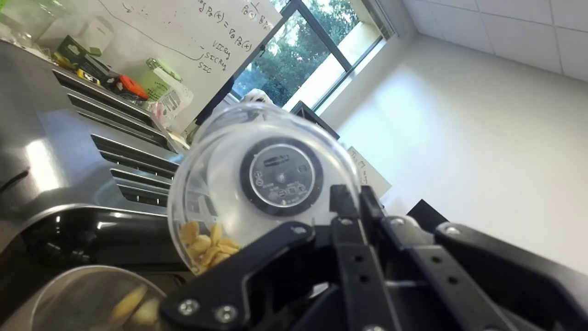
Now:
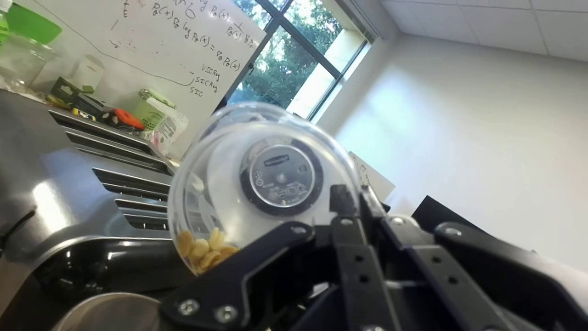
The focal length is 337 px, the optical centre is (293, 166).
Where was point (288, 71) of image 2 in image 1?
[299, 57]
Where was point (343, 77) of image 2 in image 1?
[354, 71]
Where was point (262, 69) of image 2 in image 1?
[274, 52]
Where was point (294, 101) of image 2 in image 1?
[301, 88]
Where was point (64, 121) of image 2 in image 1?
[66, 82]
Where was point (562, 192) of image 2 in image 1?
[555, 212]
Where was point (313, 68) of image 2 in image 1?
[325, 57]
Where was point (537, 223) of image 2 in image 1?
[526, 239]
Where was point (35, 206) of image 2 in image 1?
[28, 167]
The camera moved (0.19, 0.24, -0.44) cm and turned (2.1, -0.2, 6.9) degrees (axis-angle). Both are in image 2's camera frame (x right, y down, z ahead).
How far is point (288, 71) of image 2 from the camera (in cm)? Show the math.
Same point in image 1: (299, 57)
Lens distortion: small
With the camera's turn undone = (299, 57) rotated by (-2.1, 0.2, -6.9) degrees = (288, 70)
Disparity in y = 70 - 71 = -1 px, too small to triangulate
Depth ≈ 437.4 cm
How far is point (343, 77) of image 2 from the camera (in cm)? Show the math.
Same point in image 1: (354, 71)
Lens distortion: small
With the camera's turn undone = (354, 71) rotated by (-2.1, 0.2, -6.9) degrees = (344, 78)
Disparity in x = 344 - 343 = 1 px, too small to triangulate
Depth ≈ 449.8 cm
